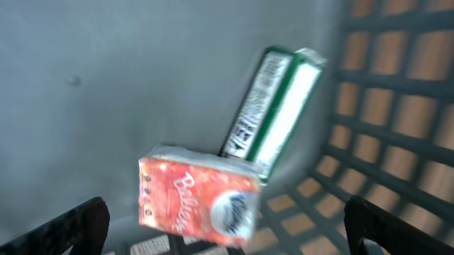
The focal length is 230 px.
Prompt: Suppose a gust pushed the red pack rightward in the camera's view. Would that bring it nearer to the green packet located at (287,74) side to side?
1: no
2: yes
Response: 2

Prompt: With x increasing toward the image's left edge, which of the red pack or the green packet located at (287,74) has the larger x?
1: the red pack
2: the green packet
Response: 1

